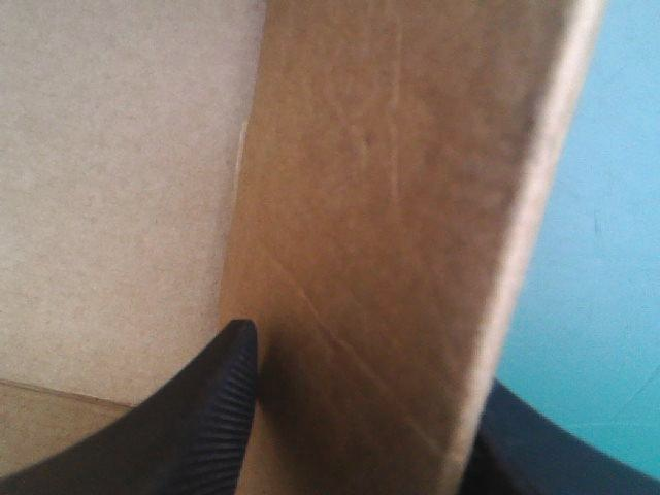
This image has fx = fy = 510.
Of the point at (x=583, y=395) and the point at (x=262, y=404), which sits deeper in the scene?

the point at (x=583, y=395)

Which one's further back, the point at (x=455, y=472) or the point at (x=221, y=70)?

the point at (x=221, y=70)

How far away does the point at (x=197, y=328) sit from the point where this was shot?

17.6 centimeters

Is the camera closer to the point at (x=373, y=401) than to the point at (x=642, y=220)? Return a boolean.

true

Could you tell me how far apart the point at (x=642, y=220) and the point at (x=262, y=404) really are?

12.4 centimeters

